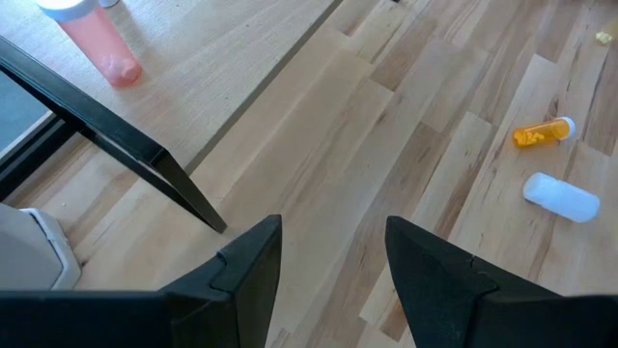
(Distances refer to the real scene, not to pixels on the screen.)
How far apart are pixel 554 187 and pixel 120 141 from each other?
397mm

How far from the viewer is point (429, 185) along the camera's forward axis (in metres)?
0.351

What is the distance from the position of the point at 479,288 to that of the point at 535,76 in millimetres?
473

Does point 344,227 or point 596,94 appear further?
point 596,94

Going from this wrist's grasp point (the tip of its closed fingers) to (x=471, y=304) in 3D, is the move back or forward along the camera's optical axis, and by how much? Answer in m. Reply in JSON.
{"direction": "back", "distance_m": 0.050}

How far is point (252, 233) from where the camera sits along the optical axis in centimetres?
8.9

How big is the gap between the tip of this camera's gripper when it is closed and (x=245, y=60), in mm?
155

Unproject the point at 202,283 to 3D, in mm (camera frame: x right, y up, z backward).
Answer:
(-21, -21, -61)

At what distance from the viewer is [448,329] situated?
0.223 feet

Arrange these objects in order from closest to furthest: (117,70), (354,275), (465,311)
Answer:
(465,311) → (117,70) → (354,275)

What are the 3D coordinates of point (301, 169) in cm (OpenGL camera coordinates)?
(-1.0, 0.8, -34.9)

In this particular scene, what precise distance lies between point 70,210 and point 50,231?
3.5 centimetres

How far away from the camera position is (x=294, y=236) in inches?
12.64

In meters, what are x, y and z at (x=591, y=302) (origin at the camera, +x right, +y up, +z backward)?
(0.034, -0.015, -0.038)

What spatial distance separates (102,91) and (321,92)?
242mm

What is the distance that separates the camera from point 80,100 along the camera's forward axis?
0.161 m

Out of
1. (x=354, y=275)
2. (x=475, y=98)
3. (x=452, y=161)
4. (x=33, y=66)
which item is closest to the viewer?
(x=33, y=66)

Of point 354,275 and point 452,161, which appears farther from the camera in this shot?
point 452,161

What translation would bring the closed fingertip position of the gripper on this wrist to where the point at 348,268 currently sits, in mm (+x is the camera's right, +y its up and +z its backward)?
(27, -73, -204)

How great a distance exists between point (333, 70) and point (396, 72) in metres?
0.082

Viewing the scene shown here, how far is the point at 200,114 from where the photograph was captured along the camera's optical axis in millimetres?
198

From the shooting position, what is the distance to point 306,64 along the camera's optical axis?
0.401 meters

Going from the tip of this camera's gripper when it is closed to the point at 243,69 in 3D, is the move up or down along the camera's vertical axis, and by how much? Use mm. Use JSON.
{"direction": "up", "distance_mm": 92}

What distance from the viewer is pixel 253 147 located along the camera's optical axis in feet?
1.164

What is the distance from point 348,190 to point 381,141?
0.246 feet

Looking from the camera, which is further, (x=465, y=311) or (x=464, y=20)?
(x=464, y=20)

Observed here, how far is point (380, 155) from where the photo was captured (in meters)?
0.361
